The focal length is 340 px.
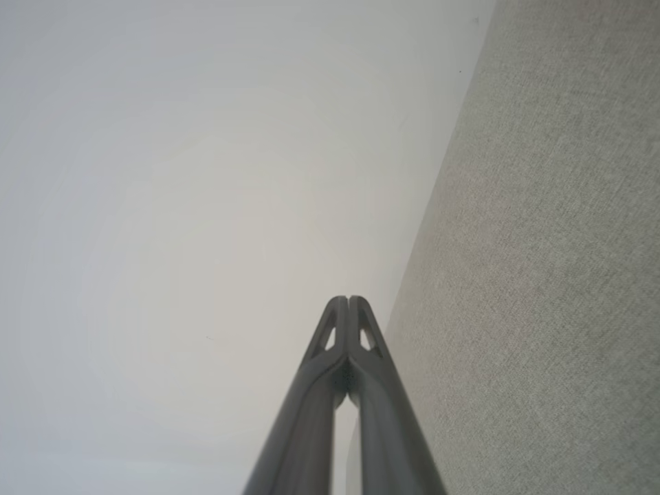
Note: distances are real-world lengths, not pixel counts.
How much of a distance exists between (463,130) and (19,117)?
613 millimetres

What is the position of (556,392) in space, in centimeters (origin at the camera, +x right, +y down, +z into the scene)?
(11.1, 7.1, 16.0)

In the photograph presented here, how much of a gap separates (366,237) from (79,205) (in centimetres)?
49.1

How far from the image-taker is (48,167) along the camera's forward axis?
0.537 meters

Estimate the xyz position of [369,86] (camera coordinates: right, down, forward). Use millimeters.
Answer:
(58, -239, 501)

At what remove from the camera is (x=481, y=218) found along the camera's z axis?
250 millimetres

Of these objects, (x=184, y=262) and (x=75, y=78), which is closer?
(x=75, y=78)

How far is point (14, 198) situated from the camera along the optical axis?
0.558 metres

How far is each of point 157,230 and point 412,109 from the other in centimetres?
47.2

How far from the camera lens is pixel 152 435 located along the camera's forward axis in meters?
0.883

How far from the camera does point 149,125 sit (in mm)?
514

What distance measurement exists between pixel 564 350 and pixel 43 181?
710 mm

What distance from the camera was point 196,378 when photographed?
2.576 ft

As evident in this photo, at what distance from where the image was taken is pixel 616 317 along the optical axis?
13.5 cm

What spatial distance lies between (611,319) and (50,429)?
1.198m

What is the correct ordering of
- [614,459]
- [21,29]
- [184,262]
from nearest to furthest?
1. [614,459]
2. [21,29]
3. [184,262]

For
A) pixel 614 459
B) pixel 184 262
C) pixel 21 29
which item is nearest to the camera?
pixel 614 459

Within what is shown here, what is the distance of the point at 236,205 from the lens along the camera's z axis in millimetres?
589

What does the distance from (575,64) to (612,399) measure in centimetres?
17.1

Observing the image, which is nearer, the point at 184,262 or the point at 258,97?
the point at 258,97

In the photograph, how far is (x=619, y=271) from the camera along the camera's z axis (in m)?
0.137

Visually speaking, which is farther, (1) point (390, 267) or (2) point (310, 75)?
(1) point (390, 267)

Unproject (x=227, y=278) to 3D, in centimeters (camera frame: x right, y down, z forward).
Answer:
(-19.5, 6.0, 65.9)
